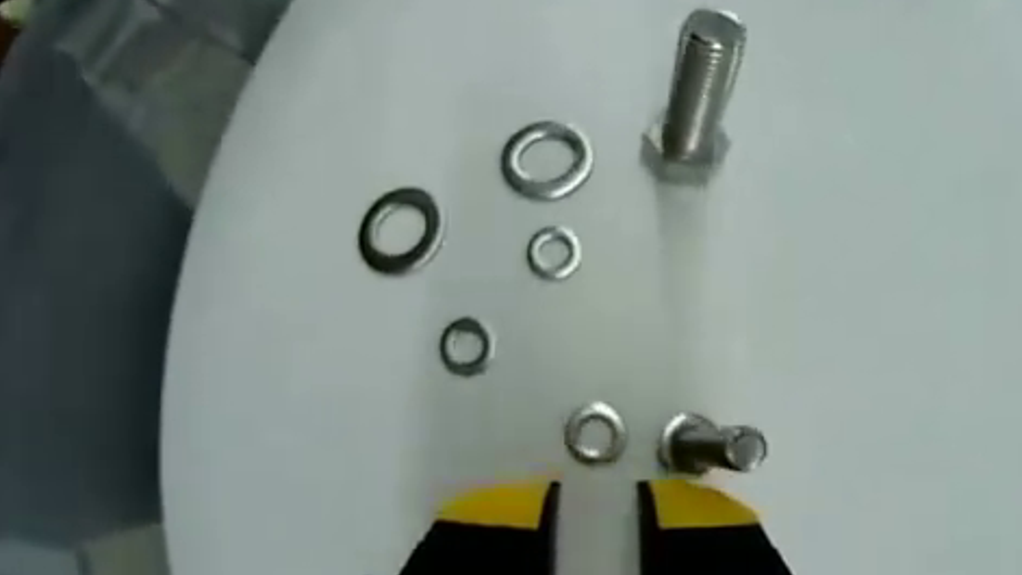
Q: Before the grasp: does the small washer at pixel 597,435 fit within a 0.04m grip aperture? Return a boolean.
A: true
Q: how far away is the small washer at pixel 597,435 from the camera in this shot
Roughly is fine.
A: 14cm
